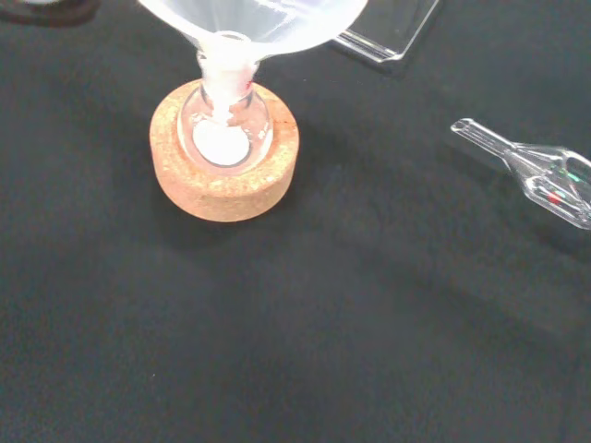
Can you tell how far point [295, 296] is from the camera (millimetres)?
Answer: Estimated at 296 mm.
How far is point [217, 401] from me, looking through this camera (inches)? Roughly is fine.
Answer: It's about 10 in away.
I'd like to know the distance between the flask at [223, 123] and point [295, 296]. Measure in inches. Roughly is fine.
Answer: About 4 in apart.
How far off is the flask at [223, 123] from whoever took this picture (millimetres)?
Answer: Around 283 mm.
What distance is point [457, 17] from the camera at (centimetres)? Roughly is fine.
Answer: That's 42 cm.
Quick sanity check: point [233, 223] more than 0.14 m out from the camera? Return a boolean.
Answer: true
